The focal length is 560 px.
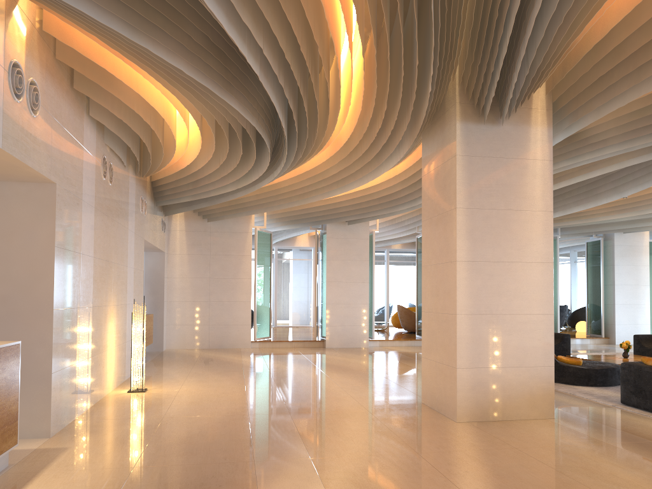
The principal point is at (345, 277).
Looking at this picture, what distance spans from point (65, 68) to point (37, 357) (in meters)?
3.08

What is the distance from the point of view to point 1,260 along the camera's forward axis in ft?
18.7

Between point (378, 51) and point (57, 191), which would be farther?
point (378, 51)

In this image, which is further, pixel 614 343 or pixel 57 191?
pixel 614 343

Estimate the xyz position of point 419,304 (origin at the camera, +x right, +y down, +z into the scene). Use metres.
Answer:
(2.29, 0.83, 17.41)

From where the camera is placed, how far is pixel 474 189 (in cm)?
668

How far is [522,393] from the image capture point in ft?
22.0

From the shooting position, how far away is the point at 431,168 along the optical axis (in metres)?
7.50

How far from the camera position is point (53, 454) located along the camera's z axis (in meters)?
5.13

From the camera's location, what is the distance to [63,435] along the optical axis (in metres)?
5.83

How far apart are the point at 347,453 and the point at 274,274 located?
719 inches

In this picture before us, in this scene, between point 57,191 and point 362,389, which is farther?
point 362,389

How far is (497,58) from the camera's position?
17.5 feet

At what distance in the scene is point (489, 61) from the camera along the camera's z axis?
561cm

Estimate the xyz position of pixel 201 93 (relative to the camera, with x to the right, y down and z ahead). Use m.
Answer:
(-1.59, -2.03, 6.24)

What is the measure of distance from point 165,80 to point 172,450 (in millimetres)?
4231

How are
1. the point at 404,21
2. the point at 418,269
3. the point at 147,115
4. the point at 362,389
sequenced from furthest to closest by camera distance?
1. the point at 418,269
2. the point at 362,389
3. the point at 147,115
4. the point at 404,21

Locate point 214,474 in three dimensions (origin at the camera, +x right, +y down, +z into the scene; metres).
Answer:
(-1.06, 1.60, 4.60)

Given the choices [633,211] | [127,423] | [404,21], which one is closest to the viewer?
[127,423]

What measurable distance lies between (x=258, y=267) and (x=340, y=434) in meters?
10.6

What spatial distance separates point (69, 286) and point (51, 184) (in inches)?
45.8

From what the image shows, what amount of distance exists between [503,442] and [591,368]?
4257 millimetres

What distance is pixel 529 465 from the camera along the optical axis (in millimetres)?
4875
